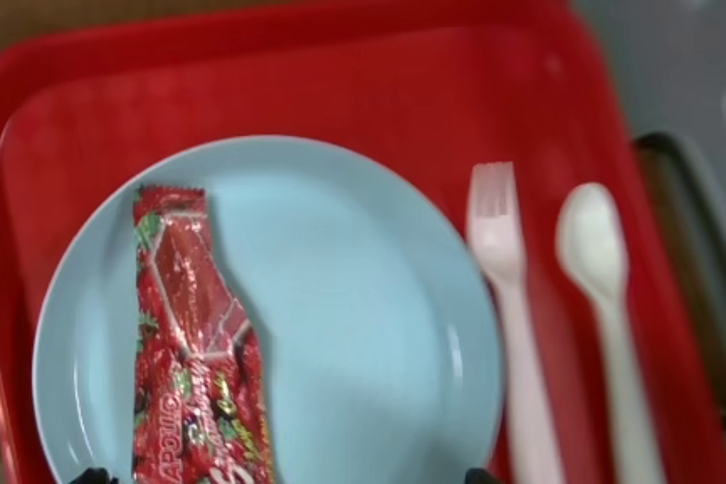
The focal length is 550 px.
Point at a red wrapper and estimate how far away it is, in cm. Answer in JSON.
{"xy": [202, 451], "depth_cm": 21.2}
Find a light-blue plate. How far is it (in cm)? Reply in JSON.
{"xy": [345, 261], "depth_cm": 24.1}
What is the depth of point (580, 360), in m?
0.25
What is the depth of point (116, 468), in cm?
21.0
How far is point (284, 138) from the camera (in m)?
0.23
